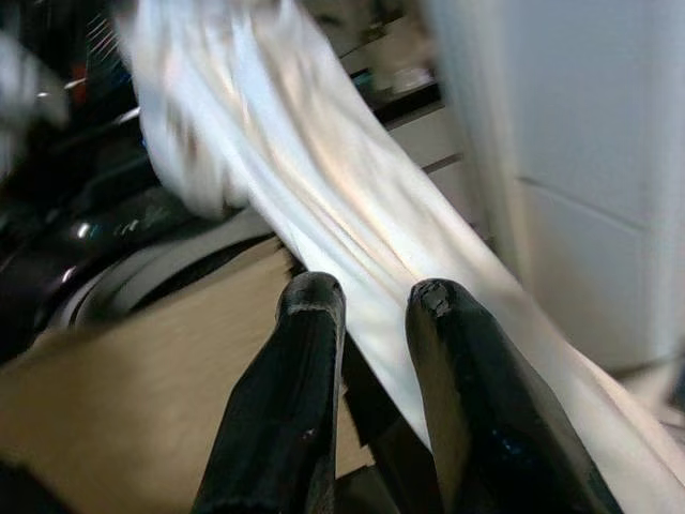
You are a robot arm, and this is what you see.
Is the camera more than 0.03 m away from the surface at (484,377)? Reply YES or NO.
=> YES
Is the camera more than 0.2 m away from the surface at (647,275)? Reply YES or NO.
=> YES
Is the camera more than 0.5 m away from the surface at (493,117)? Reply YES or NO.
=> NO
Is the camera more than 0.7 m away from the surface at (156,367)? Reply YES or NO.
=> NO
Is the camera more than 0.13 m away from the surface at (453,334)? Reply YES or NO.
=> NO
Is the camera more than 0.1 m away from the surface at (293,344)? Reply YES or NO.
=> NO
